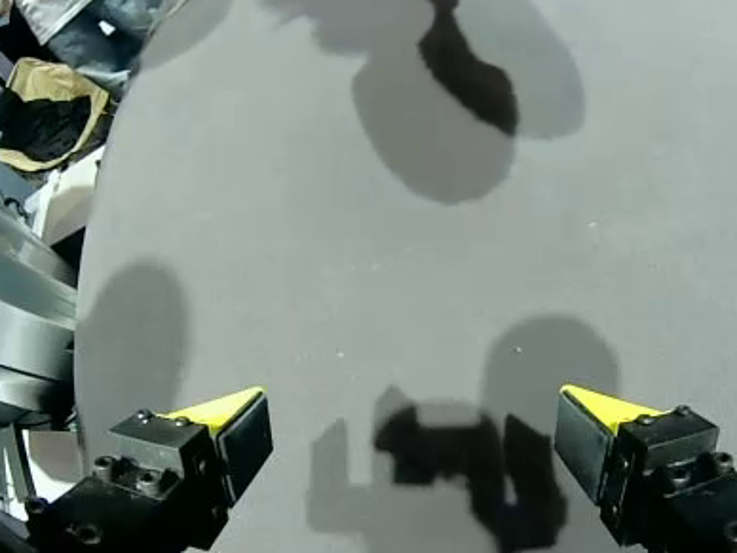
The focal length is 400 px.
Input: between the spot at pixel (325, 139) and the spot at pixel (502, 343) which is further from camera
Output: The spot at pixel (325, 139).
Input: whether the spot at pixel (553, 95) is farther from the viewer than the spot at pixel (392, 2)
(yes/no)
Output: No.
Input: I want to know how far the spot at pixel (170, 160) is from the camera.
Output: 32.9 cm.
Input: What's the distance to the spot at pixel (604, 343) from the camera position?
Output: 19.1 cm.
